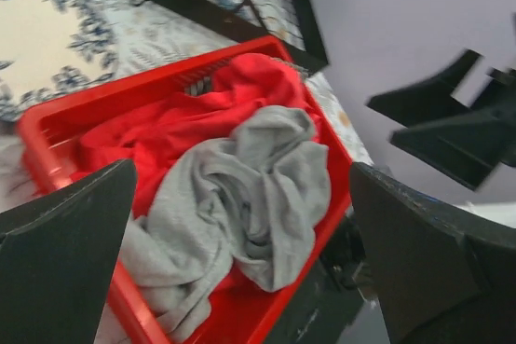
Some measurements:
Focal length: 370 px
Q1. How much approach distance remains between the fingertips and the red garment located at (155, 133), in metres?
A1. ~0.174 metres

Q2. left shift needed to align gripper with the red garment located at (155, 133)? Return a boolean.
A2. True

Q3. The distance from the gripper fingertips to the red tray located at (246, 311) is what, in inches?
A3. ~12.0 inches

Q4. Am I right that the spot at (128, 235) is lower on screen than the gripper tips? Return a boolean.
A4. True

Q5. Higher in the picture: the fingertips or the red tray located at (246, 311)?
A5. The fingertips

